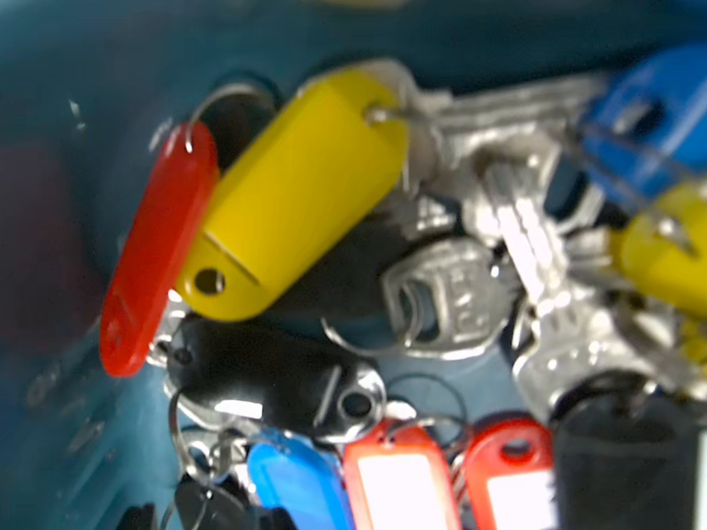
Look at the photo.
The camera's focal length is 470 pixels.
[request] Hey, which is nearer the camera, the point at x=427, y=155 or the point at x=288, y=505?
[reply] the point at x=427, y=155
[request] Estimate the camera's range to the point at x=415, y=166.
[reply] 86 mm
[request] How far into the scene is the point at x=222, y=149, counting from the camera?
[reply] 78 mm
